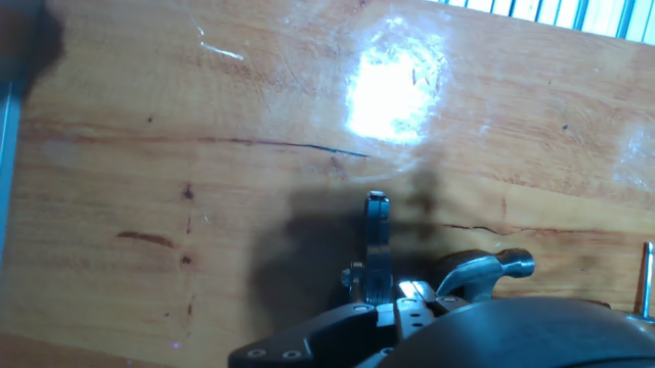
the point at column 349, row 24 z-depth: 0.475 m
distance from camera to the point at column 92, row 282: 0.512 m
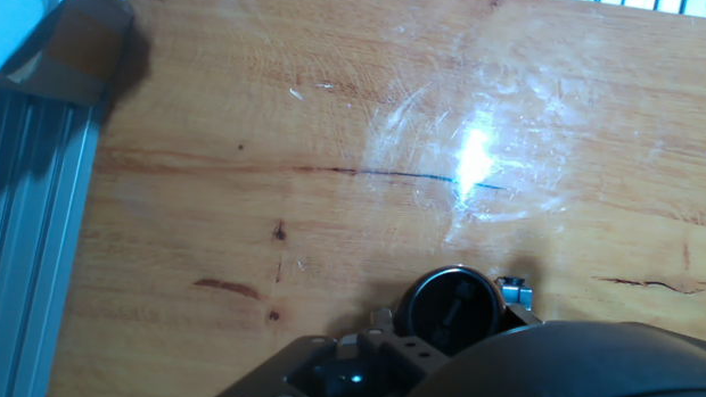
the point at column 394, row 145 z-depth: 0.449 m
distance from camera to the point at column 555, row 229: 0.425 m
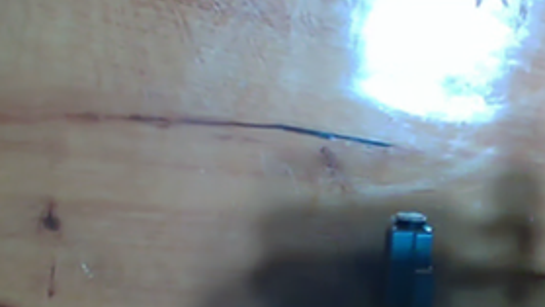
the point at column 438, row 108 z-depth: 0.481 m
distance from camera to the point at column 303, row 225: 0.493 m
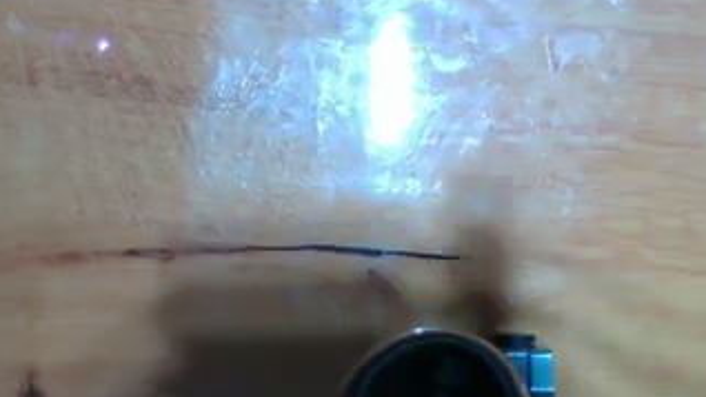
the point at column 207, row 225 z-depth: 0.435 m
distance from camera to the point at column 116, row 69: 0.432 m
